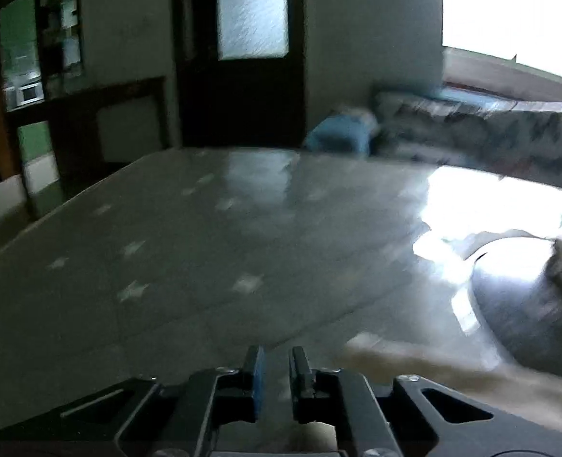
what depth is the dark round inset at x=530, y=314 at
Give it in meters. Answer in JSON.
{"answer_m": 0.222}
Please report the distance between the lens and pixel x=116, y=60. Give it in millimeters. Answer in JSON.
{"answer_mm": 2162}
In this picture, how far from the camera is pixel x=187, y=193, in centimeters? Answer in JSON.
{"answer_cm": 42.7}
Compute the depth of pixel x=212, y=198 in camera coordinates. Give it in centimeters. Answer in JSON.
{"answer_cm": 41.0}
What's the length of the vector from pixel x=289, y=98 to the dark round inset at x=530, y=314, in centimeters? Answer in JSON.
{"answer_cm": 211.1}
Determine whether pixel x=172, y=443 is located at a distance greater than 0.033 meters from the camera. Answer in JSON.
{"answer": true}
